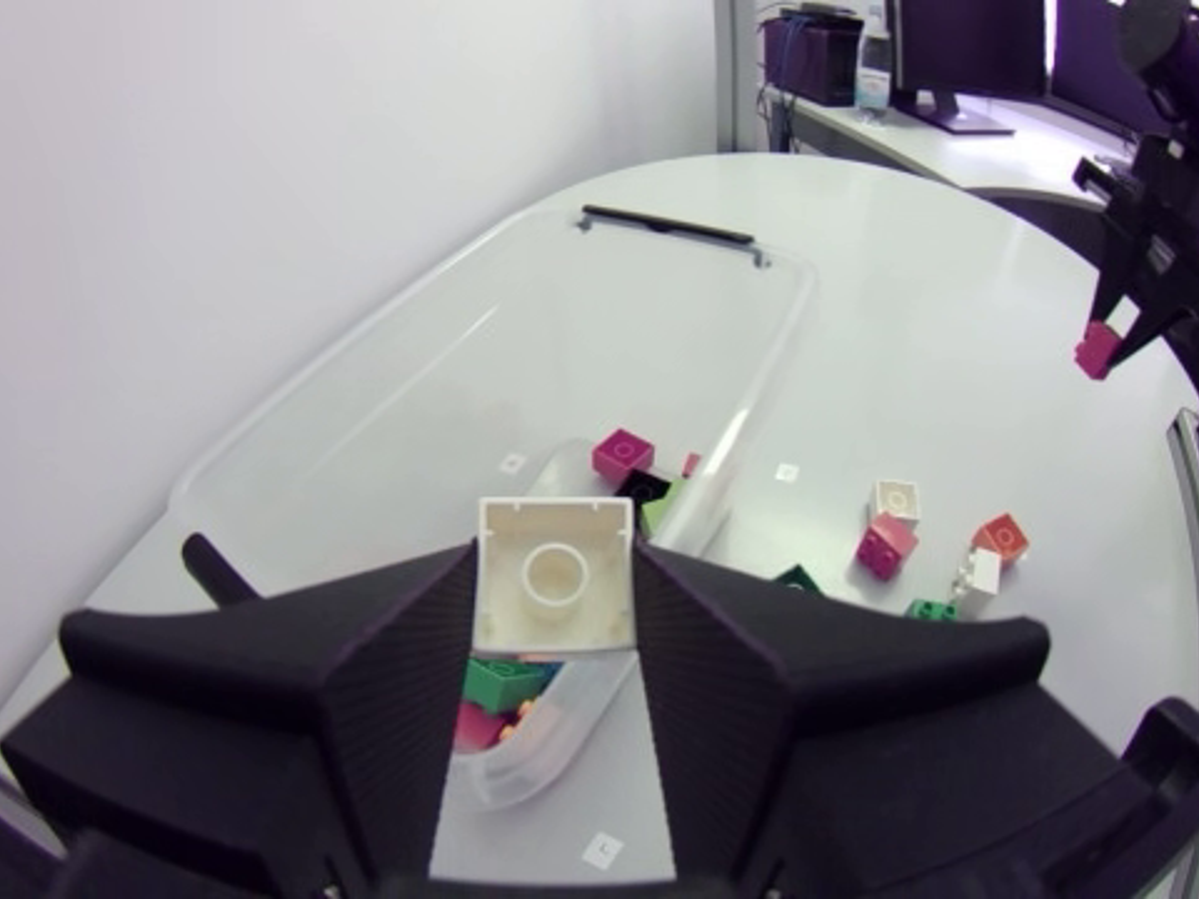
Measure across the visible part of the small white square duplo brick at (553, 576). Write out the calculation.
True size ≈ 3.4 cm
Edges: (553, 498), (553, 658)
Size in pixels = 658 - 498 = 160 px
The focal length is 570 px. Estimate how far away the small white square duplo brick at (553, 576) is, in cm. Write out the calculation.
Depth = focal length × true size / size in pixels = 570 × 3.4 / 160 = 12.1 cm
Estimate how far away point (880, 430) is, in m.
0.399
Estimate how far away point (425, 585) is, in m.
0.074
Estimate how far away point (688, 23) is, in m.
1.073
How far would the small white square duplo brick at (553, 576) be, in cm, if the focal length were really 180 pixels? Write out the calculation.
Depth = focal length × true size / size in pixels = 180 × 3.4 / 160 = 3.8 cm
